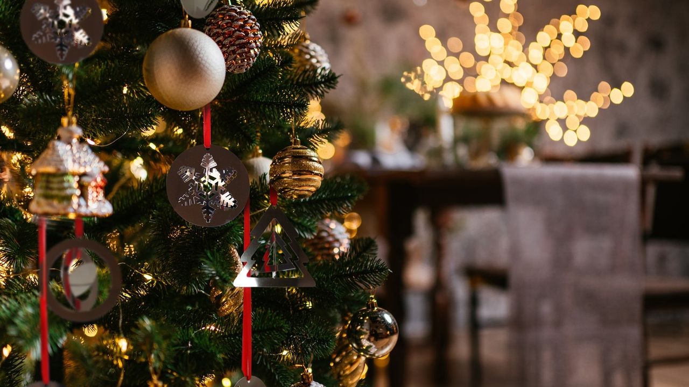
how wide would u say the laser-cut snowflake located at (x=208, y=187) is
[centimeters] about 5.6 cm
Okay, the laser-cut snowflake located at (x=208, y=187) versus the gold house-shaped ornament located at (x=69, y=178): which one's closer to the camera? the gold house-shaped ornament
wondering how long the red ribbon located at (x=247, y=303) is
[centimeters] about 18.4 cm
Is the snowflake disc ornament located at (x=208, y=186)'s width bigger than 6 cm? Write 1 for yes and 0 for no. 1
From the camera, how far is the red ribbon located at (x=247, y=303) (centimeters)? about 83.4 cm
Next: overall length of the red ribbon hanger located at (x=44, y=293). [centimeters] about 14.4 cm
